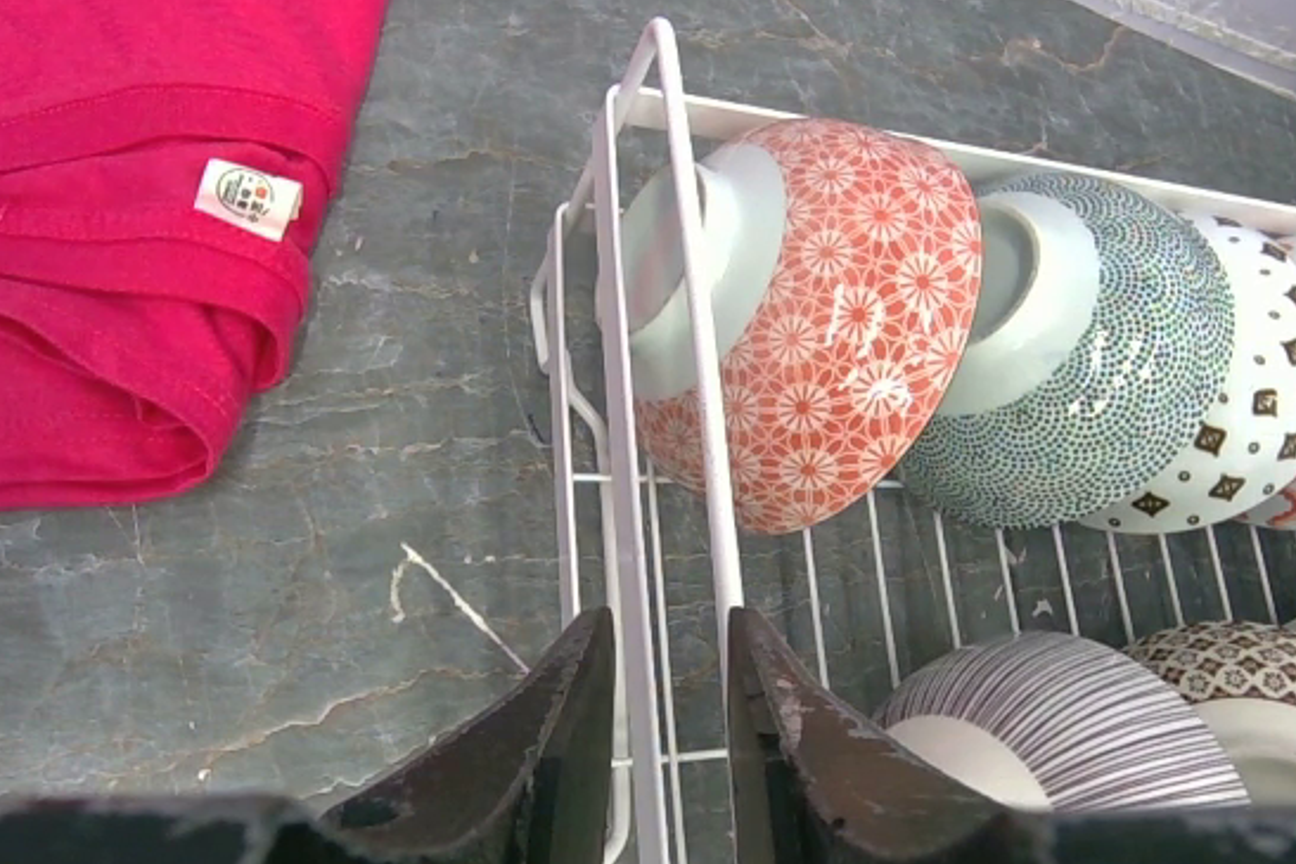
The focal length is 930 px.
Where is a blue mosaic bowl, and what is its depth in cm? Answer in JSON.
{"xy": [1098, 370], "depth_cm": 24.7}
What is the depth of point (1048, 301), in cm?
24.3
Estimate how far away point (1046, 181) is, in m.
0.266
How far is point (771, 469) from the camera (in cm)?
22.4
